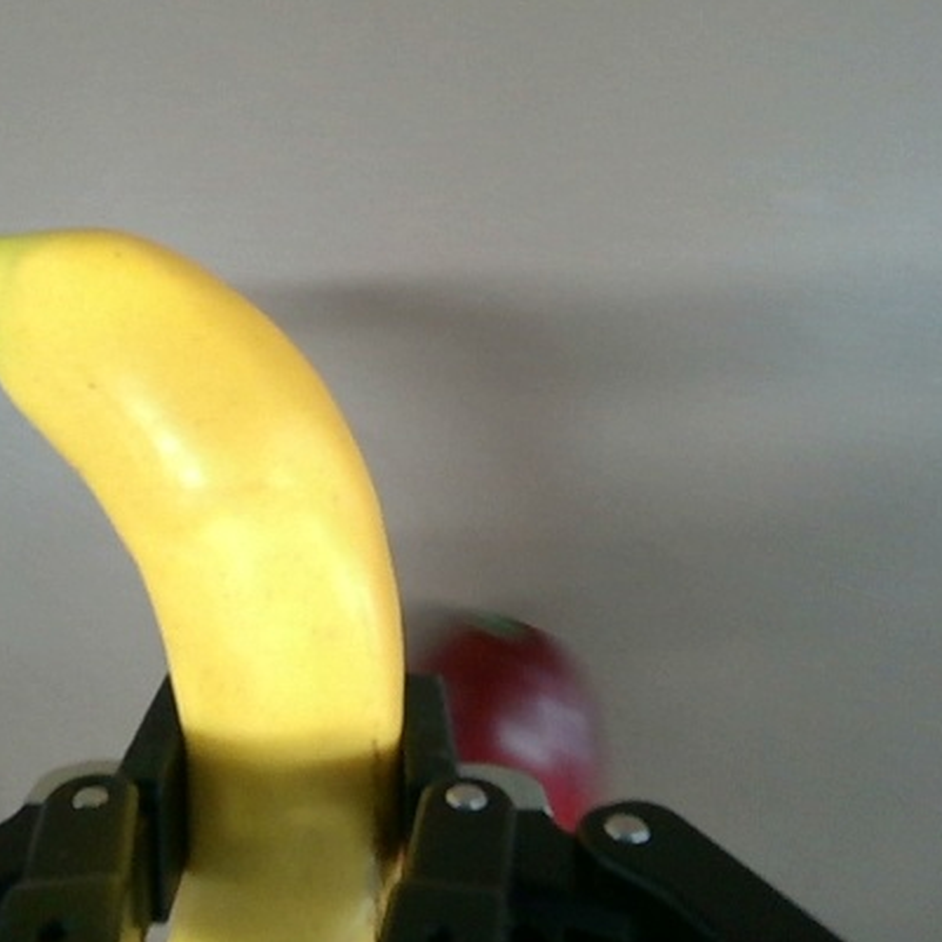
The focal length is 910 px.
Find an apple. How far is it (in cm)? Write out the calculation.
Position in the image: (515, 684)
Opposite edges: (423, 643), (600, 759)
Span in pixels = sqrt((600 - 423)^2 + (759 - 643)^2) = 212 px
Real span ≈ 5.9 cm
Depth = focal length * real span / span in pixels = 910 * 5.9 / 212 = 25.3 cm
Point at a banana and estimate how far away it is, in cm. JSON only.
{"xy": [191, 414], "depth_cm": 12.3}
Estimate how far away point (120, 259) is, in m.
0.13
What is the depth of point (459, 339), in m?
0.29
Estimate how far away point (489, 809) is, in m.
0.12
